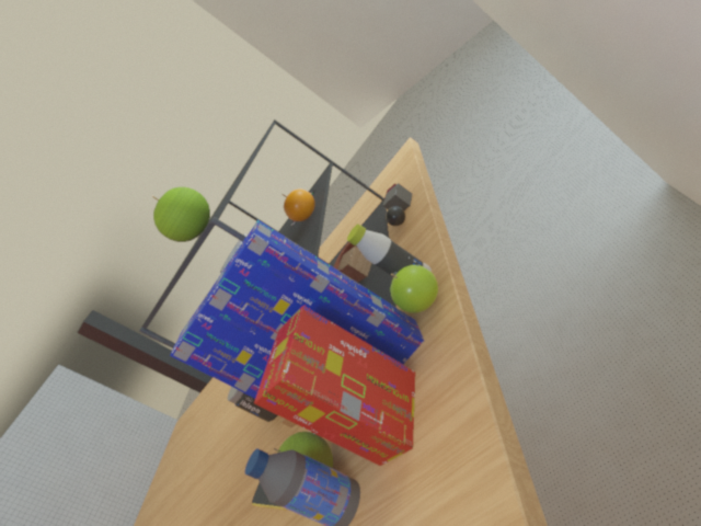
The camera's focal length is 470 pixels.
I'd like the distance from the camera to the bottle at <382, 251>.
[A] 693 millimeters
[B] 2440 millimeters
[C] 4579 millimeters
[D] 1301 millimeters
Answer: A
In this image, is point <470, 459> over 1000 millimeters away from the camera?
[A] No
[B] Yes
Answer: A
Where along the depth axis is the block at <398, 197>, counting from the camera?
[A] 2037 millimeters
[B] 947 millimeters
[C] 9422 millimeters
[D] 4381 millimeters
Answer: B
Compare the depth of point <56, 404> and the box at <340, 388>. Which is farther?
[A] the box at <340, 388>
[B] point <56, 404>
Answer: B
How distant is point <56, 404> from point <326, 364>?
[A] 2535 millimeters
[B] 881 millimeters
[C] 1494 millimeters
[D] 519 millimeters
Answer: C
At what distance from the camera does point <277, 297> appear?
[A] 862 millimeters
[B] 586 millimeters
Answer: B
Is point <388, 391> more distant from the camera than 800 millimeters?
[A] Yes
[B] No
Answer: B
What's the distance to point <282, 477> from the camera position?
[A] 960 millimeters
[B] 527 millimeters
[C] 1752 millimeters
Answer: B
